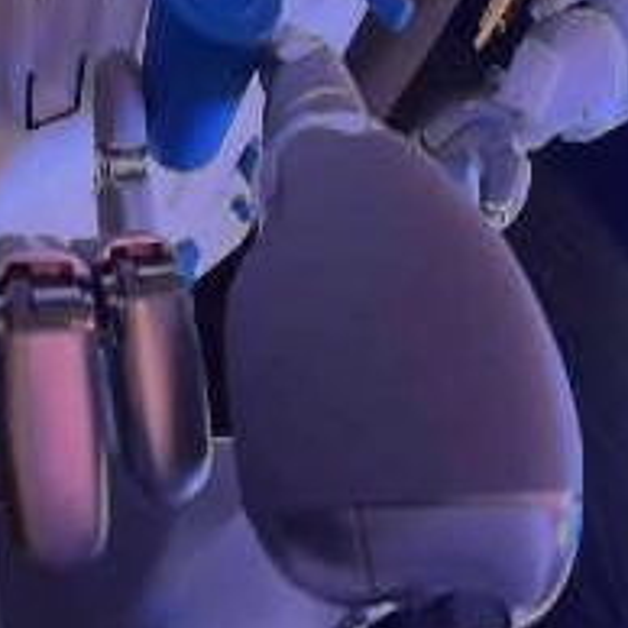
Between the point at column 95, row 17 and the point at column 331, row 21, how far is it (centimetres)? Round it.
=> 19 centimetres
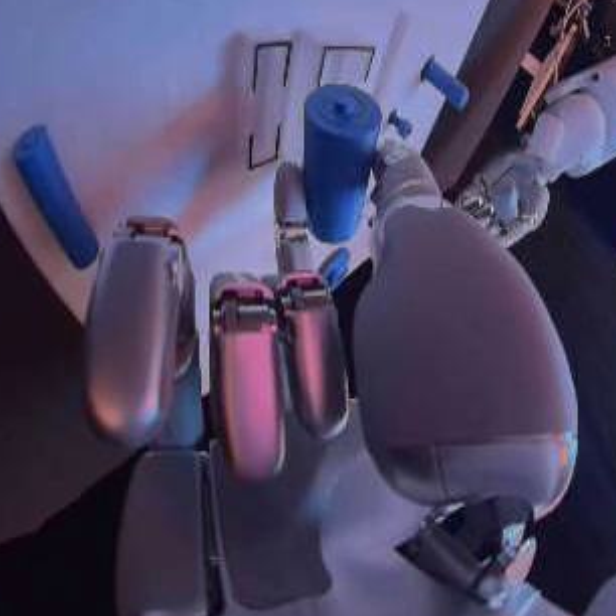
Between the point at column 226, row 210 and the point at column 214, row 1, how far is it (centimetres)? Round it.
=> 10 centimetres
